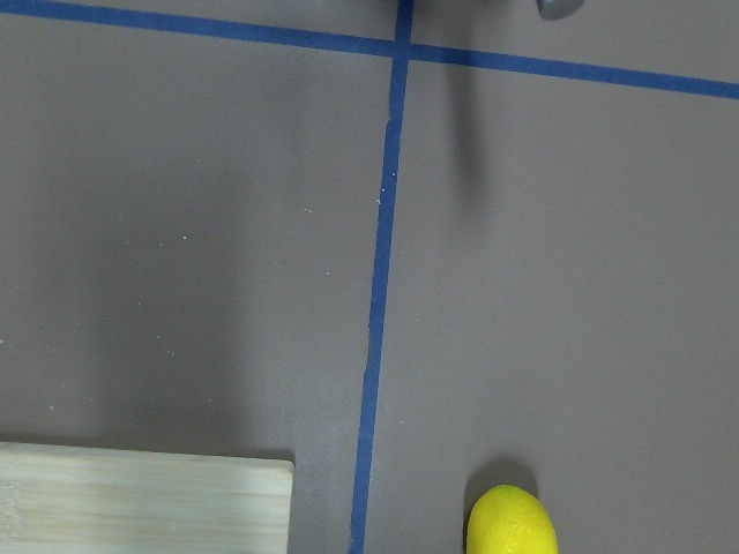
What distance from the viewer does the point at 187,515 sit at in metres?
0.331

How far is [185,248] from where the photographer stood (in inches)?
13.10

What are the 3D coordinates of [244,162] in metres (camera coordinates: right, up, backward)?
(-0.079, 0.070, -0.331)

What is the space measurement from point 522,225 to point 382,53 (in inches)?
5.54

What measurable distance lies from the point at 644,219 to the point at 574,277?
61mm

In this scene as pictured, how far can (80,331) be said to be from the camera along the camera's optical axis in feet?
1.089

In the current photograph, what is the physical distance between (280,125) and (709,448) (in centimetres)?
36.5

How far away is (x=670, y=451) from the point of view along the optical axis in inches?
14.52

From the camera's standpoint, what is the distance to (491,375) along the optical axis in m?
0.354

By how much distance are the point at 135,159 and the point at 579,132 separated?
28.0 centimetres

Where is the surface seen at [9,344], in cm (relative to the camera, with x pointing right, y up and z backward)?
(-22.3, -4.3, -32.9)

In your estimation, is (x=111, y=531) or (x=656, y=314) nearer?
(x=111, y=531)

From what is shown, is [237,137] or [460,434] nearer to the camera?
[237,137]

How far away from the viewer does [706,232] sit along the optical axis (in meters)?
0.358

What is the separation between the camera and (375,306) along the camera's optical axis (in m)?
0.345

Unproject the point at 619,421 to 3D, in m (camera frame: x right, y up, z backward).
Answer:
(0.170, -0.100, -0.364)

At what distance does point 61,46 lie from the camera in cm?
31.7

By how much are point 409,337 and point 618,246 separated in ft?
0.497

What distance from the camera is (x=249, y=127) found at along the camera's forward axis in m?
0.330

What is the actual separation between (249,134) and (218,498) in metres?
0.227

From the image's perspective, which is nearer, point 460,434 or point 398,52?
point 398,52
